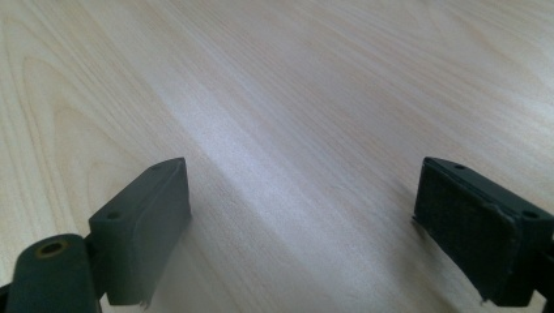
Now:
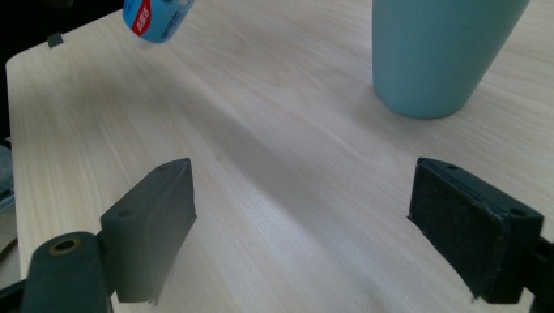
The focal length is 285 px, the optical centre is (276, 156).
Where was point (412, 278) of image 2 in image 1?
[381, 88]
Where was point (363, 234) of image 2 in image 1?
[329, 51]
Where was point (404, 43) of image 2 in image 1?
out of view
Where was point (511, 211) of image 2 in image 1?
on the gripper
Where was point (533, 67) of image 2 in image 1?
out of view
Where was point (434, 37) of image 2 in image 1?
out of view
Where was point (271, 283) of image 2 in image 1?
[217, 96]
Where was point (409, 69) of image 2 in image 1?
out of view
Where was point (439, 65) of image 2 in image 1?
out of view
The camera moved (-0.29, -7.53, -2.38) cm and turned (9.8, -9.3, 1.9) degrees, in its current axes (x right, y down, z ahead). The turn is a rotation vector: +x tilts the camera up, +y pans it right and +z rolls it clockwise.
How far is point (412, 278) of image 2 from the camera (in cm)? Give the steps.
In image 1: (381, 88)
Lens distortion: small
Corrected for the turn = (381, 88) rotated by (-9.8, 9.3, -1.9) degrees = (432, 131)
Disparity in y = 131 − 278 = -147 px
Pixels from centre = 131 − 156 = -25 px
Depth = (focal length × move down − pixels from centre × move ahead) ÷ disparity = (285 × (-7.53) − (-25) × (-2.38)) ÷ (-147) = (-2146.05 − 59.5) ÷ (-147) = -2205.55 ÷ (-147) = 15.0 cm
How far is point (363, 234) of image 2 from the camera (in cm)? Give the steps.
In image 1: (329, 51)
Lens distortion: small
Corrected for the turn = (329, 51) rotated by (-9.8, 9.3, -1.9) degrees = (372, 98)
Disparity in y = 98 − 234 = -136 px
Pixels from centre = 98 − 156 = -58 px
Depth = (focal length × move down − pixels from centre × move ahead) ÷ disparity = (285 × (-7.53) − (-58) × (-2.38)) ÷ (-136) = (-2146.05 − 138.04) ÷ (-136) = -2284.09 ÷ (-136) = 16.8 cm
